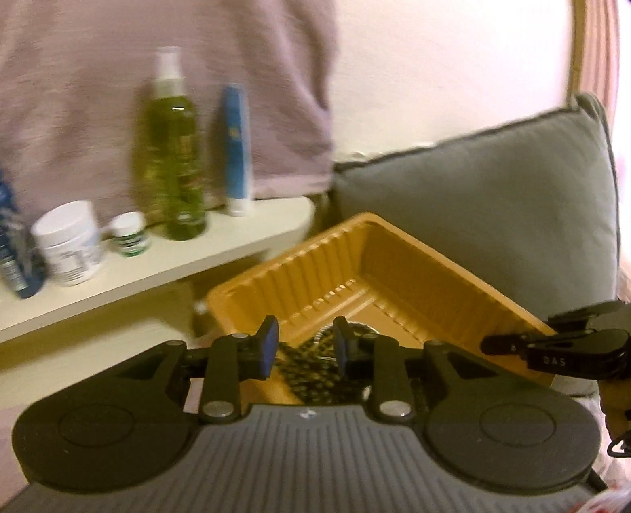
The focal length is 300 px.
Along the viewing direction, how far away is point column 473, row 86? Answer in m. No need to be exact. 0.56 metres
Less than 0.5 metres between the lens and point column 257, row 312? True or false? True
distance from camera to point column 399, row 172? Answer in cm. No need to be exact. 33 centimetres
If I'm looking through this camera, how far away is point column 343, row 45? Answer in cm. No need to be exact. 34 centimetres
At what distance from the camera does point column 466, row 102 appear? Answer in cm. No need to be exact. 57 centimetres
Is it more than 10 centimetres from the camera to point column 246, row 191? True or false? True
